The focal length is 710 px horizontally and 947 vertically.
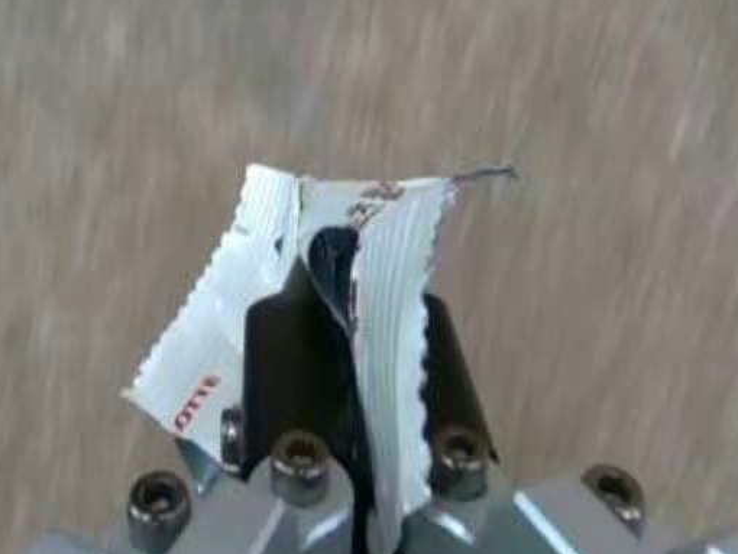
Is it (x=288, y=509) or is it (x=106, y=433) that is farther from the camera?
(x=106, y=433)

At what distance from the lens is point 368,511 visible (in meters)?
0.105

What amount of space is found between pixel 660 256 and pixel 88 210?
0.140 m

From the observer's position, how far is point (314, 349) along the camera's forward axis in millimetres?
115

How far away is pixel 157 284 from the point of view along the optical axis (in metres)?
0.169

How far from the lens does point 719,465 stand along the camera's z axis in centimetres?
15.0

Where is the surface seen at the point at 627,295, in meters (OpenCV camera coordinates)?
(0.057, 0.003, 0.166)

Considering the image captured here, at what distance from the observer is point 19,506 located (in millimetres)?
146

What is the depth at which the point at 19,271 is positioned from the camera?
171mm

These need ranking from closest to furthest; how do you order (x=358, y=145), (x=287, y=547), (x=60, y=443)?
(x=287, y=547)
(x=60, y=443)
(x=358, y=145)

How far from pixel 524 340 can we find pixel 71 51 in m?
0.144

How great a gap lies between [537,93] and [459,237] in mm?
40

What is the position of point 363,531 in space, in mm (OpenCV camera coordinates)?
(-1, 28, 104)

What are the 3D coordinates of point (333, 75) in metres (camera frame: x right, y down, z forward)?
(-0.010, -0.042, 0.195)

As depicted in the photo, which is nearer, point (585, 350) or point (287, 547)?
point (287, 547)

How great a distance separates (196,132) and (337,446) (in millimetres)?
107

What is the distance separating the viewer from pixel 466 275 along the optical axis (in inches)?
6.62

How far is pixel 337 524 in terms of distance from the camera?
0.294ft

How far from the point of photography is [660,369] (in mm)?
158

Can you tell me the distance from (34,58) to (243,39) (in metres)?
0.065

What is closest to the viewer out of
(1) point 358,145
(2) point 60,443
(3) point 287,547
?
(3) point 287,547

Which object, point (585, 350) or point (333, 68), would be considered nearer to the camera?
point (585, 350)
